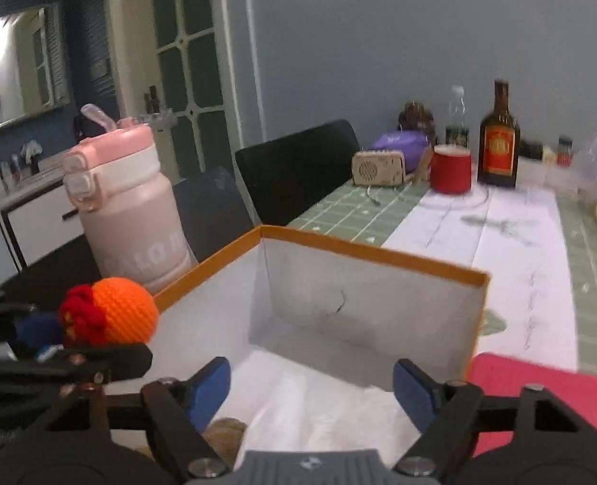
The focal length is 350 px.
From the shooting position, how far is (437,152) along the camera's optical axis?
0.688 meters

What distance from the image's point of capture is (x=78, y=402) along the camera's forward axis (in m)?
0.070

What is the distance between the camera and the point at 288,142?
0.760 m

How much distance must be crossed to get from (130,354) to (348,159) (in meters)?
0.815

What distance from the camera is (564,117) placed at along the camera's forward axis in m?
0.700

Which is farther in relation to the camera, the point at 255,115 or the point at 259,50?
the point at 255,115

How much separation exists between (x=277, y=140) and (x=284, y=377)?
0.550m

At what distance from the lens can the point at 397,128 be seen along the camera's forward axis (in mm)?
986

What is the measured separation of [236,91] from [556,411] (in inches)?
52.81

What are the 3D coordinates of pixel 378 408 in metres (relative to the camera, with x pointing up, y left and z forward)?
(-0.139, -0.067, 0.273)

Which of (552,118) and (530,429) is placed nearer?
(530,429)

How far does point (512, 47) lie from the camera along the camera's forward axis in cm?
70.4

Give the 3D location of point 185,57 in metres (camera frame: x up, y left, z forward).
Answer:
(0.864, 0.520, 1.433)

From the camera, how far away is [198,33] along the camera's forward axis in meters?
1.324

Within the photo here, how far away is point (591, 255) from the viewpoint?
447mm

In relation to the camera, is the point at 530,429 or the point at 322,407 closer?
the point at 530,429

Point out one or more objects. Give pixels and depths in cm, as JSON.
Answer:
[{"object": "white tissue", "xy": [319, 411], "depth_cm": 27.8}]

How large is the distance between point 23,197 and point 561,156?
199.2cm
